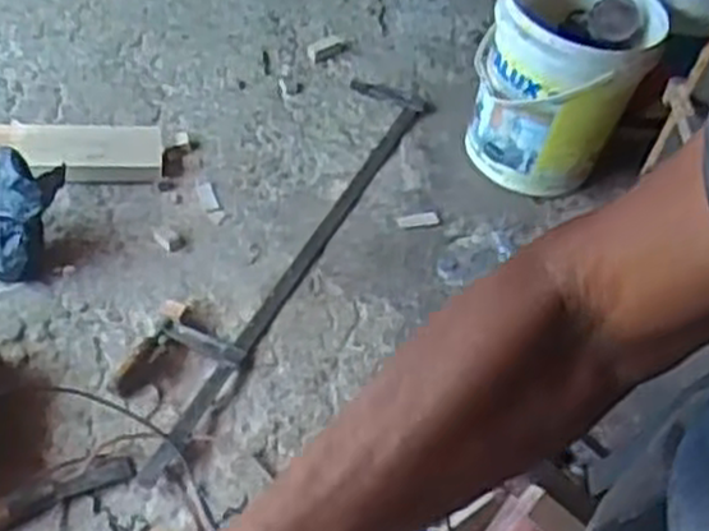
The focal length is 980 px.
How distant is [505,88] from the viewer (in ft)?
5.99

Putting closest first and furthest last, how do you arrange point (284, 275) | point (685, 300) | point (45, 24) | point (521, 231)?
point (685, 300) → point (284, 275) → point (521, 231) → point (45, 24)

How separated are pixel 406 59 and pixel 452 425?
1961 millimetres

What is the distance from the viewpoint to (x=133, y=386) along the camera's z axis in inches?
59.94

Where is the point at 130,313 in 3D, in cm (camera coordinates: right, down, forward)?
(-37.7, 8.1, 164.4)

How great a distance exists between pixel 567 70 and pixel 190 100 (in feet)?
2.50

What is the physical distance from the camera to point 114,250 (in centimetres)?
171.9

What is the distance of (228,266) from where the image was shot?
1729 millimetres

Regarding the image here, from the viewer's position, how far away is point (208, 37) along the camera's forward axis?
2168 mm

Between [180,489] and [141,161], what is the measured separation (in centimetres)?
69.8

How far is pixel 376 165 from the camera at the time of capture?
196.4cm

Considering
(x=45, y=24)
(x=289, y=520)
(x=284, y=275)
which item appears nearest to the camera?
(x=289, y=520)

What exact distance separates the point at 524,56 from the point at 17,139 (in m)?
0.94

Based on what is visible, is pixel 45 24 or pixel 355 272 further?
pixel 45 24

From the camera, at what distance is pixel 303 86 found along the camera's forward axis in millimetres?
2116

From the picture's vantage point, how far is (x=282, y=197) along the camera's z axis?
188.0 cm

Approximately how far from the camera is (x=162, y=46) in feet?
6.96

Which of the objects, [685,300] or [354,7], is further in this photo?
[354,7]

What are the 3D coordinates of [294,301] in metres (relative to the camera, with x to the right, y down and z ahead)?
(-0.103, 0.062, 1.679)

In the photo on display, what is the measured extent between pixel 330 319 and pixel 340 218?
26.7cm

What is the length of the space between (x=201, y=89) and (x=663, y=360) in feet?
5.68

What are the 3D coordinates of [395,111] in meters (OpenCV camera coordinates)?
(0.087, -0.328, 2.106)

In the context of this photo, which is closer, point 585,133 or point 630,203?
point 630,203
